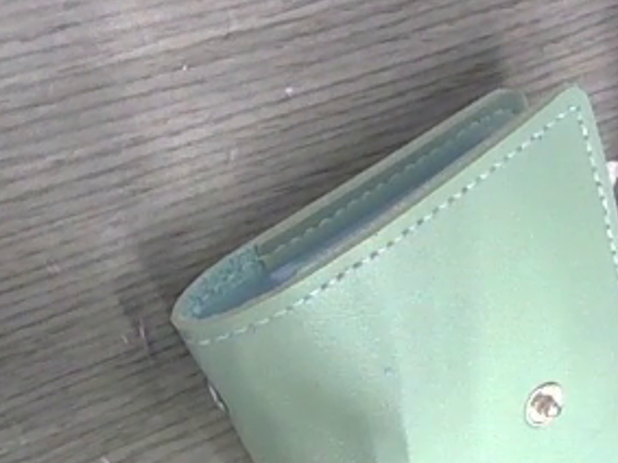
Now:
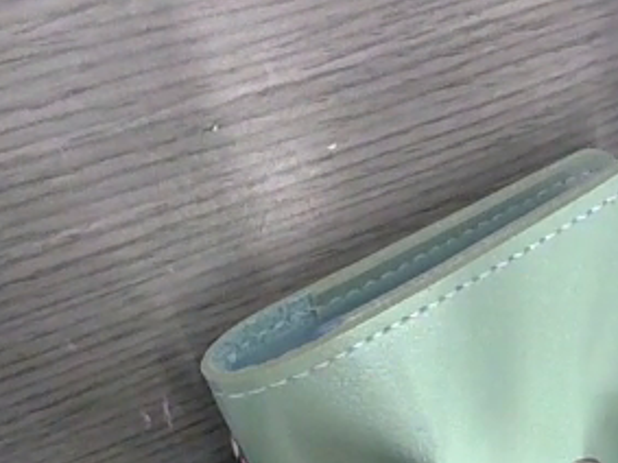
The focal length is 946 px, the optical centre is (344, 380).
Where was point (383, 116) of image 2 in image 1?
[333, 64]
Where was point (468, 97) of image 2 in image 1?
[408, 50]
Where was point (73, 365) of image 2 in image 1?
[58, 285]
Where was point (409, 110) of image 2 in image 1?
[356, 60]
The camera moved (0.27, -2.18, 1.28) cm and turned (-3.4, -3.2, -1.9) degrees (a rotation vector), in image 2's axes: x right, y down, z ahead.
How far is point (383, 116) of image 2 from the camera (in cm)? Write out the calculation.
Match in image 1: (333, 64)
Lens distortion: small
Without the rotation = (333, 64) rotated by (3.4, 3.2, 1.9) degrees = (398, 1)
Disparity in y = 1 - 116 = -115 px
Pixels from centre = 1 - 380 = -379 px
Depth = (focal length · move down - pixels from centre · move ahead) / disparity = (946 · (-2.18) - (-379) · 1.28) / (-115) = (-2062.28 - (-485.12)) / (-115) = -1577.16 / (-115) = 13.7 cm
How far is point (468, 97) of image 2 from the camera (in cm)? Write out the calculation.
Match in image 1: (408, 50)
Lens distortion: small
Without the rotation = (408, 50) rotated by (3.4, 3.2, 1.9) degrees = (476, -13)
Disparity in y = -13 - 97 = -110 px
Pixels from centre = -13 - 380 = -393 px
Depth = (focal length · move down - pixels from centre · move ahead) / disparity = (946 · (-2.18) - (-393) · 1.28) / (-110) = (-2062.28 - (-503.04)) / (-110) = -1559.24 / (-110) = 14.2 cm
